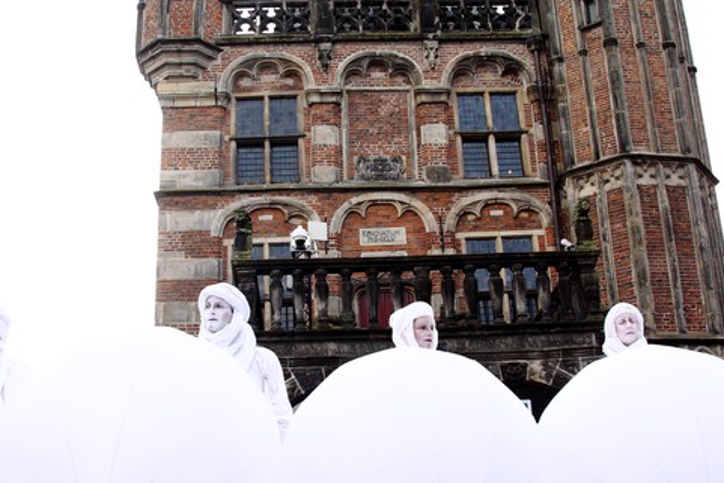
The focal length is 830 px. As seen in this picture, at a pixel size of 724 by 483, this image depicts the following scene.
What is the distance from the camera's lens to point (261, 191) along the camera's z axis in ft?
46.9

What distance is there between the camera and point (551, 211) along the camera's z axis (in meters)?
14.3

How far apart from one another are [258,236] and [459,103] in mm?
4484

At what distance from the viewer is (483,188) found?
14.5m

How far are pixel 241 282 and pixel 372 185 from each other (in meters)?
3.86

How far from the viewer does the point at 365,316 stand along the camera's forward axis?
12.0 metres

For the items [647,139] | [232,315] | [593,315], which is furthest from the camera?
[647,139]

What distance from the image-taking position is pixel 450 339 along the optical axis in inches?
436

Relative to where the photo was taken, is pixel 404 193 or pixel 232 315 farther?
pixel 404 193

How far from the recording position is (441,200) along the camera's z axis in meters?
14.4

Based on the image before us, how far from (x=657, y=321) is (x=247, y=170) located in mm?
7188

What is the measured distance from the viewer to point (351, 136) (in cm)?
1473

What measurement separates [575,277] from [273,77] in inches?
268

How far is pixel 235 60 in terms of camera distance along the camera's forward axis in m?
15.0

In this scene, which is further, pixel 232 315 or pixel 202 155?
pixel 202 155

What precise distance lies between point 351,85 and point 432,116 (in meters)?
1.60

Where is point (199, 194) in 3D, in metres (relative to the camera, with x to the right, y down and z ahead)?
(-2.79, -0.81, 14.12)

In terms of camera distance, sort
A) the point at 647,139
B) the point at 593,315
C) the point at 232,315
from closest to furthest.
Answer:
the point at 232,315
the point at 593,315
the point at 647,139

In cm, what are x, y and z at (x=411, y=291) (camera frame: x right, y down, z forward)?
(68, 67, 1154)

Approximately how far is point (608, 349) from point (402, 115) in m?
10.4

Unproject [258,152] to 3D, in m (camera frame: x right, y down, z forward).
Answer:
(-1.86, -1.60, 14.74)

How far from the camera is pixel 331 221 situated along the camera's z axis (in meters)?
14.1
